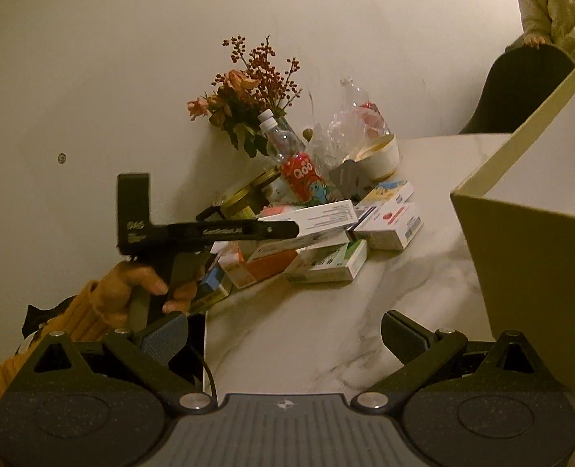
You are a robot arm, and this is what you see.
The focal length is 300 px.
Input: If you measured from the camera, how much farther would pixel <159, 86> be than pixel <527, 138>? Reply in plain English.
Output: Roughly 51.4 cm.
Input: If you measured from the camera, how much farther would pixel <417, 47> be than pixel <154, 82>? Reply in plain English.
Output: Roughly 13.8 cm.
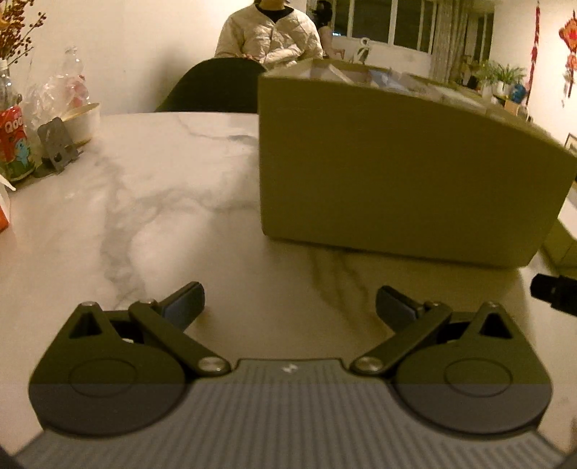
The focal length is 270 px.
Input: If you measured from the camera, how much farther would pixel <332, 13> be than pixel <248, 204>? Reply in plain English.
Output: Roughly 304.2 cm.
Input: If you measured from the camera, how much farther would pixel <128, 74> be than pixel <201, 171>? Reply in plain English.
Output: Roughly 43.0 cm.
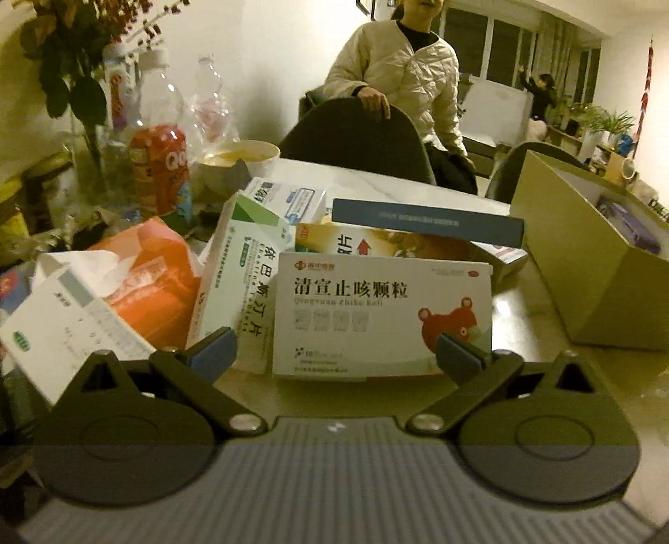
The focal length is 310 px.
Input: If you measured from the camera, how much farther would pixel <513, 161> be than pixel <185, 107>? Reply in plain English.
Output: Roughly 43.2 cm.
Input: If you measured from the camera, how much farther would pixel <94, 116> be than pixel <205, 301>? Reply in plain English.
Output: Roughly 6.6 cm.
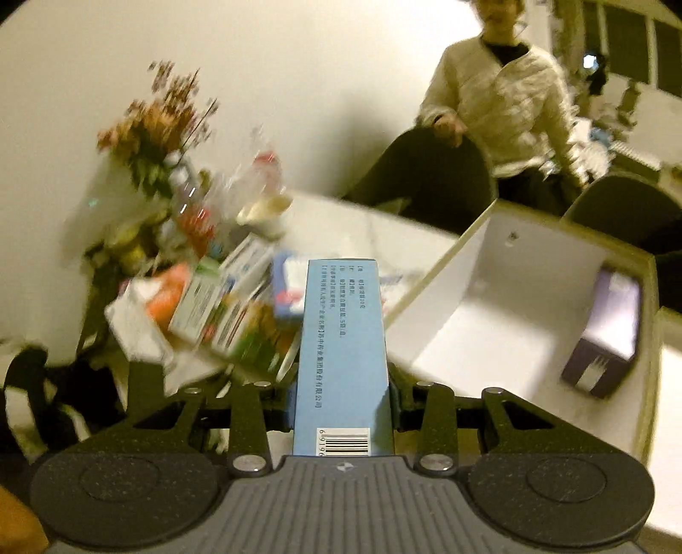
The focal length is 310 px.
Input: If you measured from the camera, how much farther would pixel <538, 106> be than pixel <575, 385>? Reply in plain English.
Output: Roughly 48.6 cm.
Input: If you measured from the camera, how much farther would pixel <129, 302> be than pixel <315, 416>? Reply in plain English.
Output: Roughly 30.7 cm.
